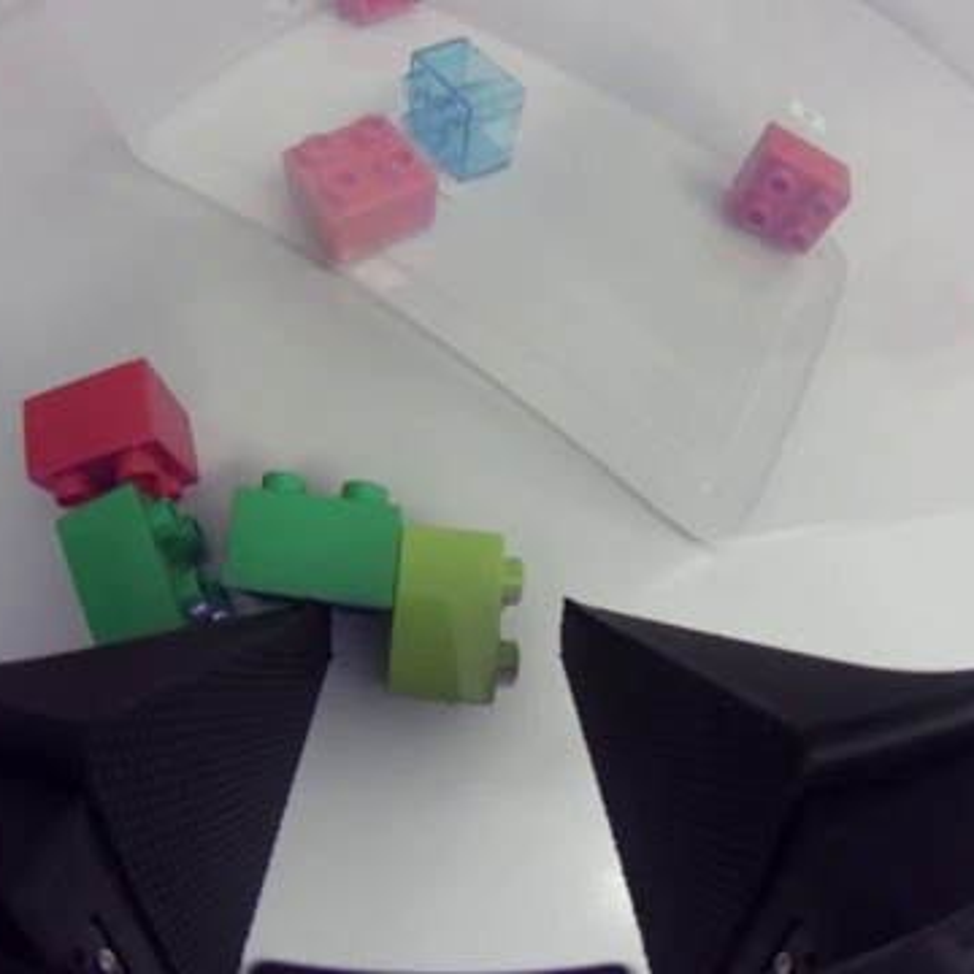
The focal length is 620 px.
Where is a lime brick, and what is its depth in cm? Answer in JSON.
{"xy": [450, 610], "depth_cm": 10.6}
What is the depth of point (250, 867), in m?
0.08
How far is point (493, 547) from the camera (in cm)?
11.0
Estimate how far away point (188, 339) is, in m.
0.15
